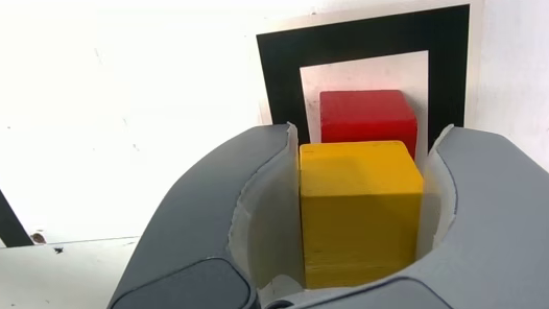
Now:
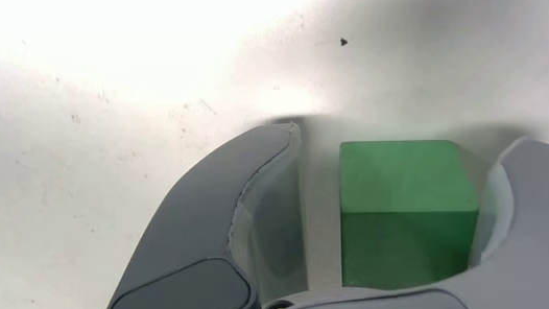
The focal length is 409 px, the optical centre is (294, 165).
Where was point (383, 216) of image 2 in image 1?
moved
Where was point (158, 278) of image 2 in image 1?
on the gripper
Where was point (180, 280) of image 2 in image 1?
on the gripper
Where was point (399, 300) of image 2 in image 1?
on the gripper
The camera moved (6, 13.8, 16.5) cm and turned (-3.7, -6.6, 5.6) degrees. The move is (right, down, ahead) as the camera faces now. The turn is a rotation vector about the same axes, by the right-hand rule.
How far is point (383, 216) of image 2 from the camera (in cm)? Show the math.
Match in image 1: it moved, so can't triangulate
Depth ≈ 11.2 cm
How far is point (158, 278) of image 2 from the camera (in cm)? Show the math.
Match in image 1: it moves with the camera, so can't triangulate
Depth ≈ 7.4 cm
